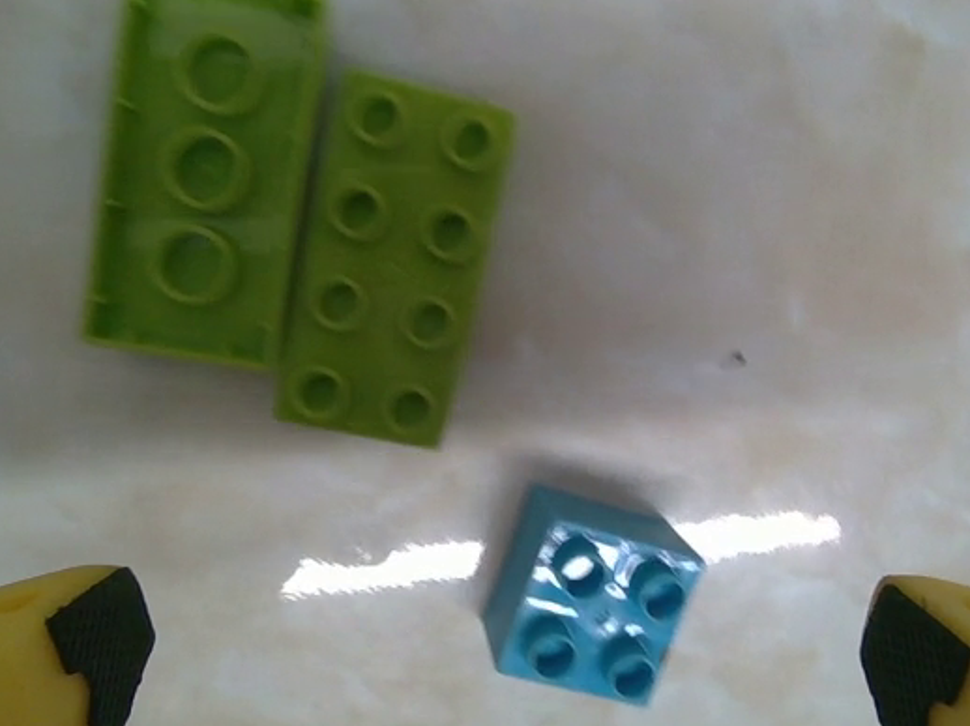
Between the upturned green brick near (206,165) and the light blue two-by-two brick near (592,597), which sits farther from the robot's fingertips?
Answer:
the upturned green brick
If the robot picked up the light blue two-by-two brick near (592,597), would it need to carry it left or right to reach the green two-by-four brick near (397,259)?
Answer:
left
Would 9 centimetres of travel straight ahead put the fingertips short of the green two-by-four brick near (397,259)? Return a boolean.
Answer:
false
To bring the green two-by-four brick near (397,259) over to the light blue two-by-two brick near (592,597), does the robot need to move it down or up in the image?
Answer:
down
